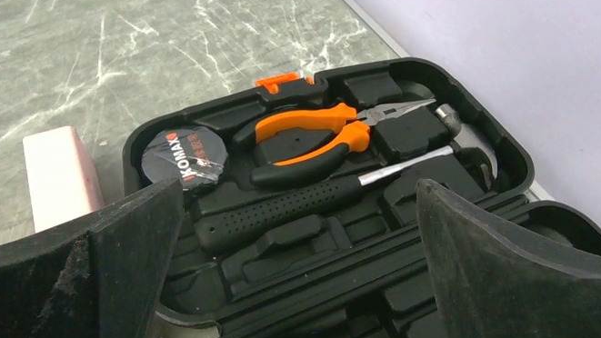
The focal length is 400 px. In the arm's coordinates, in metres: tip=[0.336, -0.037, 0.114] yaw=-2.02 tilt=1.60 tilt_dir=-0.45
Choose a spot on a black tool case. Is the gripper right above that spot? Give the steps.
Black tool case: at (321, 291)
Spot straight below the gripper: (296, 270)
Error right in the image: about 0.014 m
Error up in the image: about -0.010 m
Image right, in the arm's axes = (cos(yaw), sin(yaw)) = (cos(-2.02), sin(-2.02)) = (-0.434, -0.901)
Image up, in the arm's axes = (-sin(yaw), cos(yaw)) = (0.901, -0.434)
Move = error right * image right + error up * image up = 0.014 * (-0.434, -0.901) + (-0.010) * (0.901, -0.434) = (-0.015, -0.008) m
Goal = tip + move = (0.336, -0.037) + (-0.015, -0.008) = (0.321, -0.045) m
Distance to move = sqrt((-0.015)^2 + (-0.008)^2) = 0.017 m
Lined up (within 0.02 m)? 0.017 < 0.02, so yes
